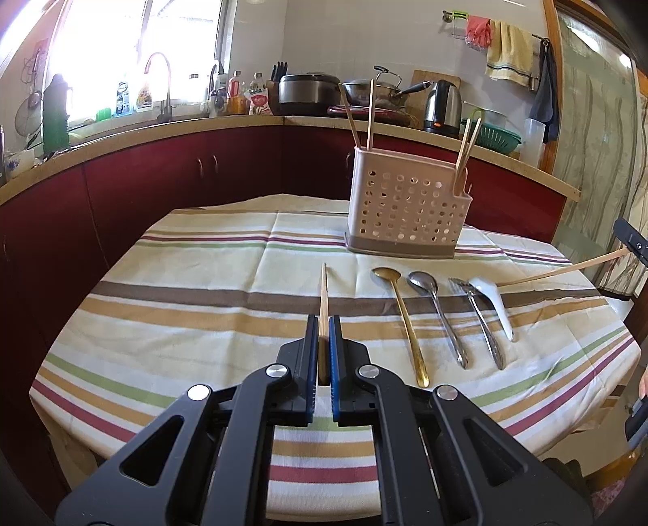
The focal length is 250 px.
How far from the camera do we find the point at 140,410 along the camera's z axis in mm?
130

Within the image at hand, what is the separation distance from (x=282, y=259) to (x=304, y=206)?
0.24 metres

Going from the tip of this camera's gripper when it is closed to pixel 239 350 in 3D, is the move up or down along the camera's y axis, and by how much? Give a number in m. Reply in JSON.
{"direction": "down", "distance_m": 0.044}

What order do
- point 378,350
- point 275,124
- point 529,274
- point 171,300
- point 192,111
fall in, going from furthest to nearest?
point 192,111 → point 275,124 → point 529,274 → point 171,300 → point 378,350

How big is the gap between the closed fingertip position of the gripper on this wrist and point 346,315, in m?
0.12

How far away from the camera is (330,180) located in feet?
3.03

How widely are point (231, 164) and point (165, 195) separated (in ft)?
0.87

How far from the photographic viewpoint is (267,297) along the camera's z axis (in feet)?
0.87

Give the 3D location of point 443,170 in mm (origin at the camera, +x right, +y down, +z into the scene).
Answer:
(159, -120, 288)

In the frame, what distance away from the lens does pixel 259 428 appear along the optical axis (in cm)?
5.1

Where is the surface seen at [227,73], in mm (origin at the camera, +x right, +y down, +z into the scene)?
(-569, -1111, 1077)

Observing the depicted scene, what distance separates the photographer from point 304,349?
0.09 metres

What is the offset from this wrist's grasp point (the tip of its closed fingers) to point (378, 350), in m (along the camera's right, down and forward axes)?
(0.050, 0.047, 0.084)

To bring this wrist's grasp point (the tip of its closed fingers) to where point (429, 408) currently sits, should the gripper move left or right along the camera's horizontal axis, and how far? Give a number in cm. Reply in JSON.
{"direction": "right", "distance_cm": 3.3}

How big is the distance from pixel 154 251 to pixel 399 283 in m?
0.36

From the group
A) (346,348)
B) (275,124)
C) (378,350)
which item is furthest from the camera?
(275,124)

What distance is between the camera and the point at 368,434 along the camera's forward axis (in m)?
0.15

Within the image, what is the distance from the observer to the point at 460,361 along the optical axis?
20.1cm

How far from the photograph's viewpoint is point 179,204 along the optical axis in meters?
0.66

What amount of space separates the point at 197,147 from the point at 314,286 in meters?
0.64

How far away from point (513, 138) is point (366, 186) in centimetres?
87.4

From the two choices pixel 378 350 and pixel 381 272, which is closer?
pixel 378 350

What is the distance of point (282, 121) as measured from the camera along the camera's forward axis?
893 mm

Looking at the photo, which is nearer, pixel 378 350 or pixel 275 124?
pixel 378 350

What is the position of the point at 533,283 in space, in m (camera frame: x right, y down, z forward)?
(0.367, 0.040, 0.322)

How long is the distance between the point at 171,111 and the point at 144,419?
1209 millimetres

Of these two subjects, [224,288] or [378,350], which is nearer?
[378,350]
